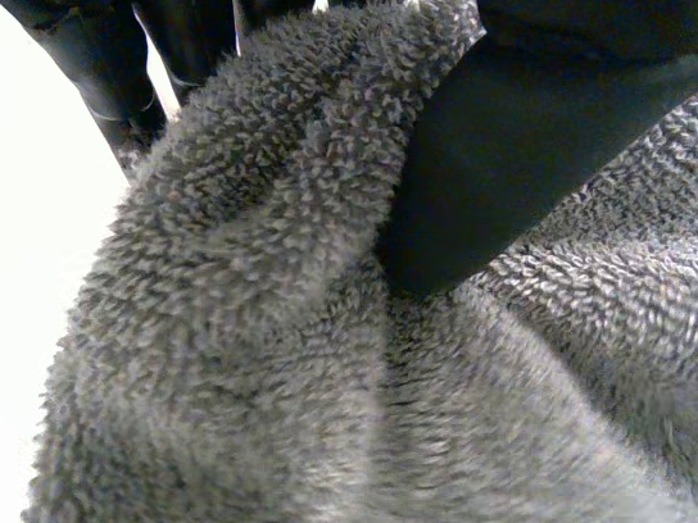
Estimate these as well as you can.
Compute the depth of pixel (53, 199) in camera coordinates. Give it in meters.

Approx. 0.533 m

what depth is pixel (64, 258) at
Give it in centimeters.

Approx. 52.0 cm

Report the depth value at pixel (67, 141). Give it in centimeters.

Approx. 52.5 cm

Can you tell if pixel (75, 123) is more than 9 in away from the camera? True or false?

True

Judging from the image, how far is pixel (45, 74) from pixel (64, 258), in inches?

Approx. 7.2 in

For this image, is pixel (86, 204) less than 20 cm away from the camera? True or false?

False

